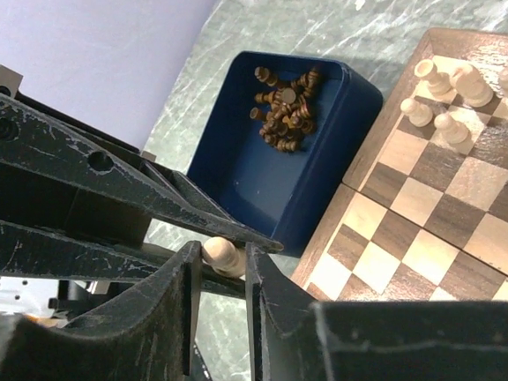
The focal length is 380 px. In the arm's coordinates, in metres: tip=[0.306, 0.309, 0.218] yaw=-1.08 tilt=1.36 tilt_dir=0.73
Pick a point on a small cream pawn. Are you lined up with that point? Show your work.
Small cream pawn: pixel (417, 110)
Spot straight below the gripper: (224, 249)
Error right in the picture ≈ 0.025 m
Error up in the picture ≈ 0.127 m
Picture right, in the arm's axes = (cos(yaw), sin(yaw)) = (cos(-1.08), sin(-1.08)) = (0.471, -0.882)
Picture up, in the arm's axes = (-sin(yaw), cos(yaw)) = (0.882, 0.471)
Move = error right · picture right + error up · picture up = 0.025 · (0.471, -0.882) + 0.127 · (0.882, 0.471) = (0.124, 0.038) m
Target = tip + move = (0.306, 0.309) + (0.124, 0.038) = (0.430, 0.347) m
Distance to move = √(0.124² + 0.038²) = 0.130 m
Lined up (within 0.02 m)? 0.130 ≥ 0.02, so no
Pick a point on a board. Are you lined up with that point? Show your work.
Board: pixel (466, 220)
Spot straight below the gripper: (224, 249)
Error right in the picture ≈ 0.034 m
Error up in the picture ≈ 0.044 m
Picture right, in the arm's axes = (cos(yaw), sin(yaw)) = (cos(-1.08), sin(-1.08)) = (0.471, -0.882)
Picture up, in the arm's axes = (-sin(yaw), cos(yaw)) = (0.882, 0.471)
Move = error right · picture right + error up · picture up = 0.034 · (0.471, -0.882) + 0.044 · (0.882, 0.471) = (0.055, -0.009) m
Target = tip + move = (0.306, 0.309) + (0.055, -0.009) = (0.361, 0.300) m
Distance to move = √(0.055² + (-0.009)²) = 0.056 m
Lined up (within 0.02 m)? 0.056 ≥ 0.02, so no
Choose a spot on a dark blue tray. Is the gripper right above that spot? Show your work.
Dark blue tray: pixel (272, 187)
Spot straight below the gripper: (224, 249)
Error right in the picture ≈ -0.162 m (measured parallel to the ground, though from here the point appears right of the landing spot)
Error up in the picture ≈ 0.141 m
Picture right, in the arm's axes = (cos(yaw), sin(yaw)) = (cos(-1.08), sin(-1.08)) = (0.471, -0.882)
Picture up, in the arm's axes = (-sin(yaw), cos(yaw)) = (0.882, 0.471)
Move = error right · picture right + error up · picture up = -0.162 · (0.471, -0.882) + 0.141 · (0.882, 0.471) = (0.048, 0.209) m
Target = tip + move = (0.306, 0.309) + (0.048, 0.209) = (0.354, 0.518) m
Distance to move = √(0.048² + 0.209²) = 0.214 m
Lined up (within 0.02 m)? 0.214 ≥ 0.02, so no
